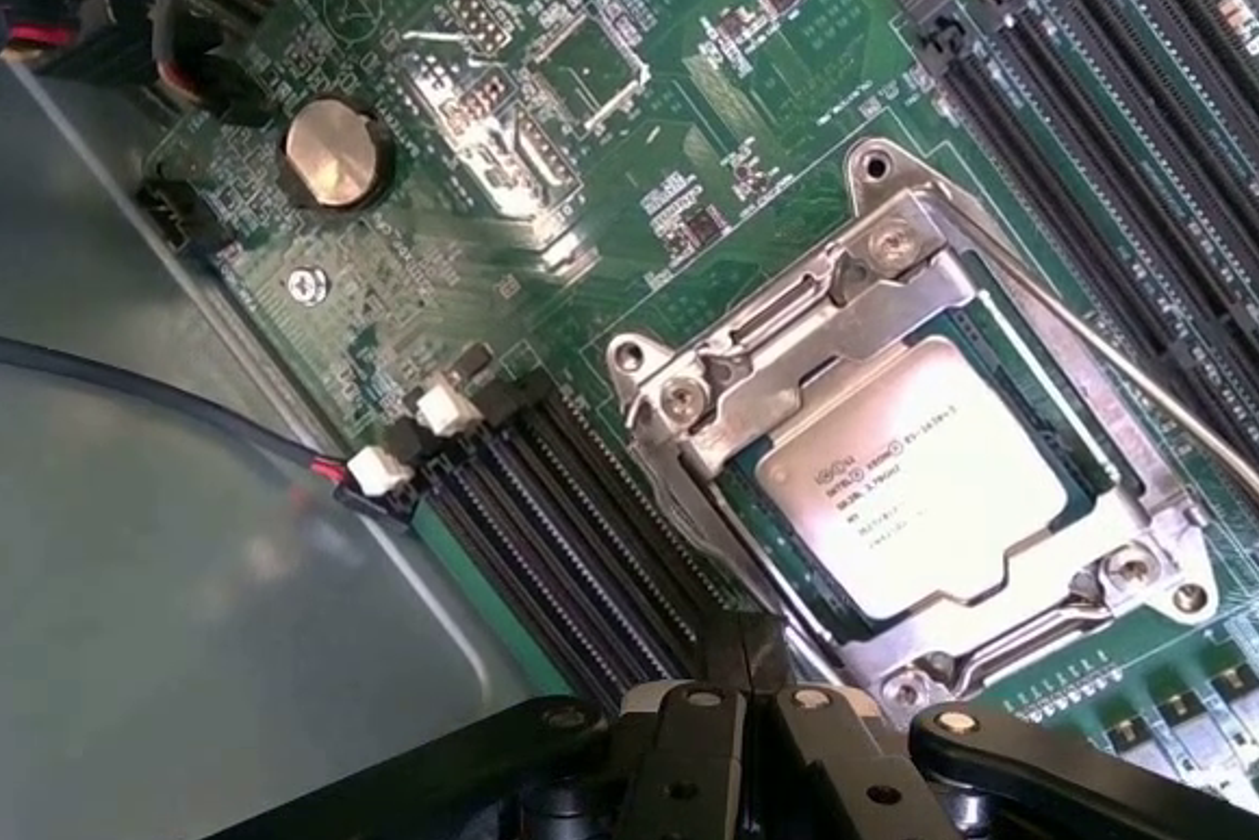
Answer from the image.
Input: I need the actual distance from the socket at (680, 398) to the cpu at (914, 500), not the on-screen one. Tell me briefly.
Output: Looks like 0.05 meters.
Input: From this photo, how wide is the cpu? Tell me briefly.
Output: Something like 0.04 meters.
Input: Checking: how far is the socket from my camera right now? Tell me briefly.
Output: 0.16 meters.
